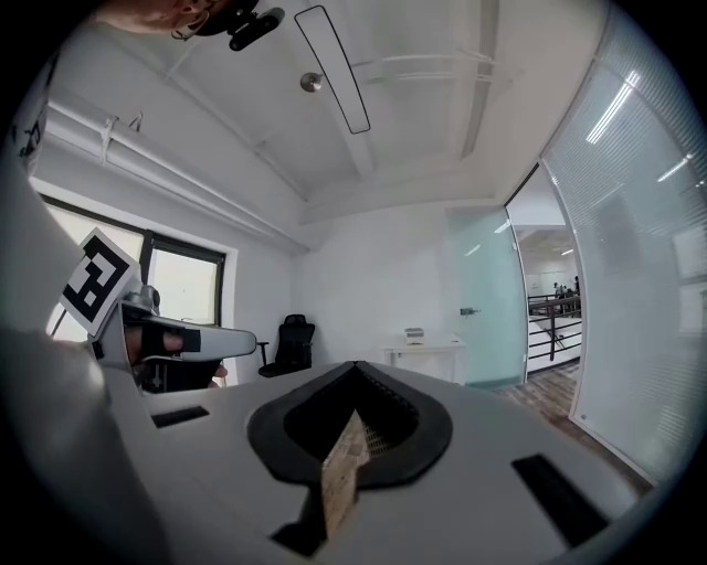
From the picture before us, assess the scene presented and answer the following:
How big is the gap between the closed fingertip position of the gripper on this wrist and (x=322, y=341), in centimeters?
239.7

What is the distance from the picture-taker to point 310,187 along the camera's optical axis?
2806 mm

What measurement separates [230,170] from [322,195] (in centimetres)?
159.1

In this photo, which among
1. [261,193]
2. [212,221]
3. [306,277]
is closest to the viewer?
[212,221]

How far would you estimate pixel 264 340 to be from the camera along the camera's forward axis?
1.915m

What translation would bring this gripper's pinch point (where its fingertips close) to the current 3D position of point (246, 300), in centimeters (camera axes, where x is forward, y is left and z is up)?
(164.9, 127.4, -17.1)

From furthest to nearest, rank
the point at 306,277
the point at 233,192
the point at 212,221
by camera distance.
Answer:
the point at 306,277 → the point at 212,221 → the point at 233,192

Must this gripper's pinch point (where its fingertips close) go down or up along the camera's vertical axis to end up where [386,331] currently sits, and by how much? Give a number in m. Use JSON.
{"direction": "down", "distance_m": 0.586}

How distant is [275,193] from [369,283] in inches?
75.71

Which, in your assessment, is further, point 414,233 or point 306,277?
point 306,277

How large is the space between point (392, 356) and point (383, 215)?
1920mm

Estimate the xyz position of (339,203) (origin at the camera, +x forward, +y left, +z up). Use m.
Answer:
(2.575, 0.265, 1.280)

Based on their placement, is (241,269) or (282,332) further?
(282,332)

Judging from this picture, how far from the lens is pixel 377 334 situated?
2.094m

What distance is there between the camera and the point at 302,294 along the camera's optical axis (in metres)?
2.507

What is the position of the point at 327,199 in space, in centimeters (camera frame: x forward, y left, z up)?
(272.2, 49.6, 144.5)

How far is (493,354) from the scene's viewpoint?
1.558 metres

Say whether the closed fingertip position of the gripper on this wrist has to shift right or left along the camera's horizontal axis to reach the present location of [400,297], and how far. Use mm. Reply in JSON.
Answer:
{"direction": "right", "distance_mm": 571}

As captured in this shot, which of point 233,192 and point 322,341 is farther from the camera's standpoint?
point 322,341

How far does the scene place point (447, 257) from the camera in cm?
194.6

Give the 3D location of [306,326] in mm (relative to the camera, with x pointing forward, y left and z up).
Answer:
(2234, 688, -620)

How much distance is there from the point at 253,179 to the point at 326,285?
1778 mm

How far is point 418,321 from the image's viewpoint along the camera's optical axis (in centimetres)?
196.5

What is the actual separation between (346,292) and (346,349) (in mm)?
778

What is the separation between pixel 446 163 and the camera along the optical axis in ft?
7.228

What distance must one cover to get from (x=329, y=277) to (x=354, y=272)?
376 mm

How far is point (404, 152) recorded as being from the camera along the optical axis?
224.9cm
